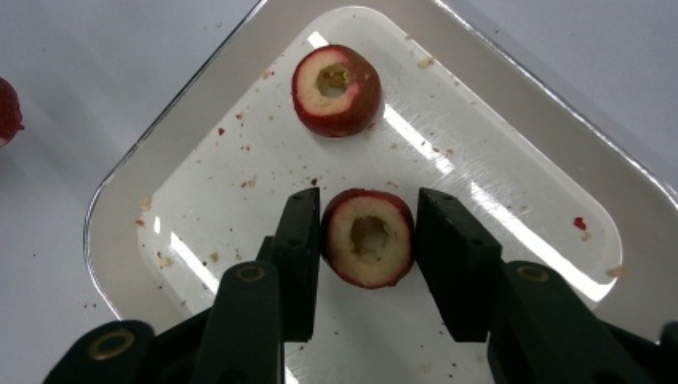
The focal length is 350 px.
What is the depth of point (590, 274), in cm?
10.4
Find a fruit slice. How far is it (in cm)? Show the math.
Location: (335, 79)
Edge pixels: (337, 45), (337, 136)
Size in pixels = 136 - 45 = 91 px
True size ≈ 2.8 cm
Depth = focal length × true size / size in pixels = 350 × 2.8 / 91 = 10.8 cm
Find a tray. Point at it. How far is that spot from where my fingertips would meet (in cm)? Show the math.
Where the fingertips would meet: at (365, 212), depth ≈ 11.2 cm
Tray: at (474, 135), depth ≈ 11.4 cm
Forward = object depth - fingertip depth = 11.4 - 11.2 = 0.2 cm
Right of the fingertips ≈ 3.6 cm
Down from the fingertips ≈ -2.5 cm
Straight-line distance = √(forward² + right² + down²) = √(0.2² + 3.6² + (-2.5)²) = 4.4 cm
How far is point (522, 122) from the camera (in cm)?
10.7
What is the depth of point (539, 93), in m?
0.095
